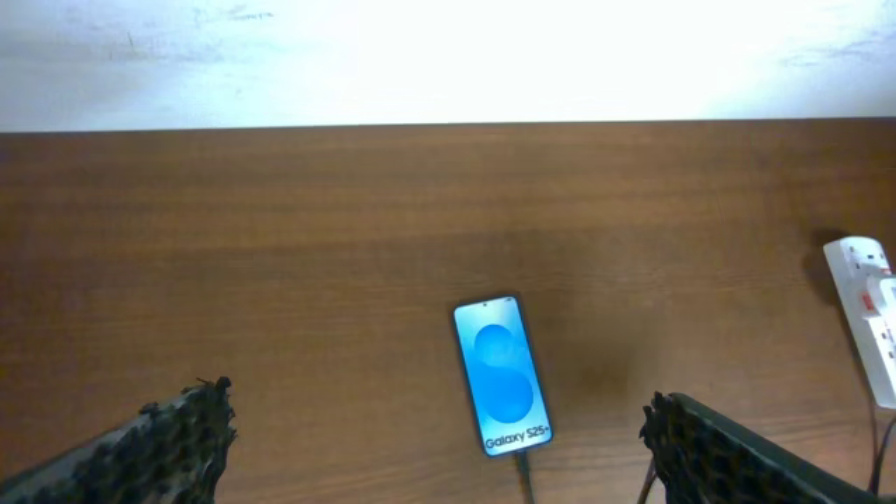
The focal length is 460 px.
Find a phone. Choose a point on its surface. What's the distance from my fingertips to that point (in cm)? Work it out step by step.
Where the fingertips would meet: pixel (444, 414), depth ≈ 9.5 cm
Phone: pixel (499, 364), depth ≈ 48.8 cm
Ahead = object depth - fingertip depth = 48.8 - 9.5 = 39.3 cm
Right of the fingertips ≈ 5.5 cm
Down from the fingertips ≈ 8.6 cm
Total distance = √(ahead² + right² + down²) = √(39.3² + 5.5² + 8.6²) = 40.6 cm
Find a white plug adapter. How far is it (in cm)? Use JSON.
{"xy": [857, 259], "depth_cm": 57.1}
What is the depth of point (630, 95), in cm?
56.6
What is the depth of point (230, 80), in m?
0.463
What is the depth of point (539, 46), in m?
0.468
